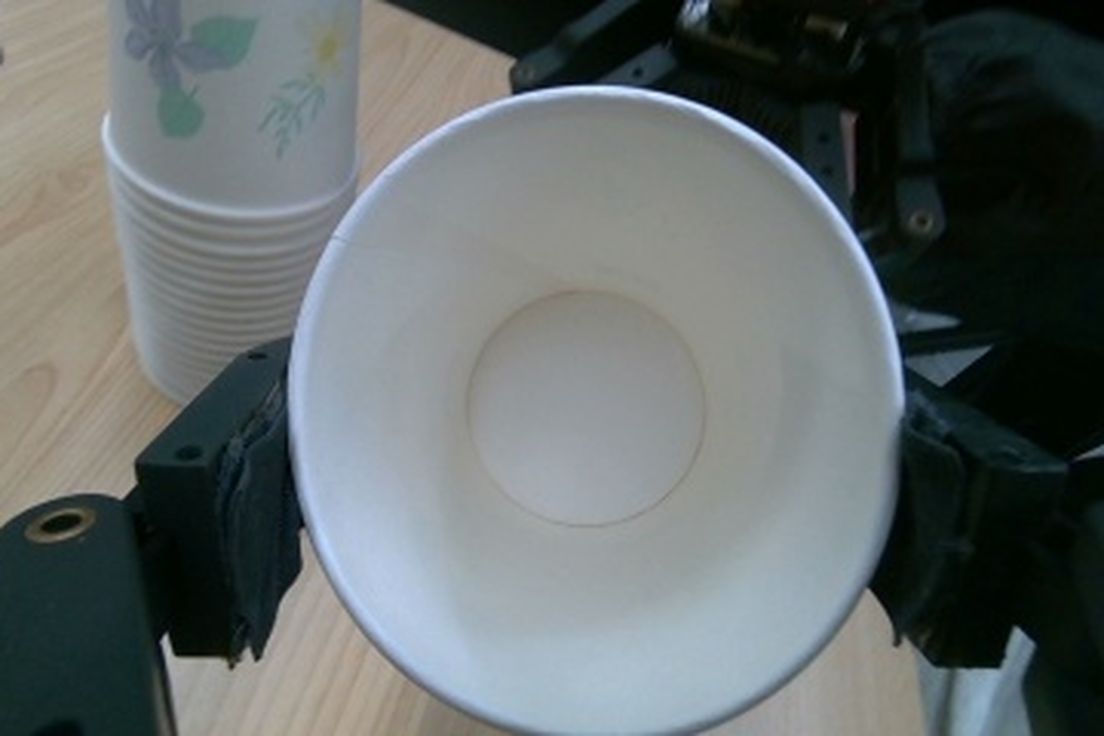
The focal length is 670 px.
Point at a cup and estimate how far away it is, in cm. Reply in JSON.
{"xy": [587, 415], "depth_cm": 11.8}
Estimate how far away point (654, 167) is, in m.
0.088
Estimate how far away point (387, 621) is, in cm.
7.9
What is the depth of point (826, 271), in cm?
8.3
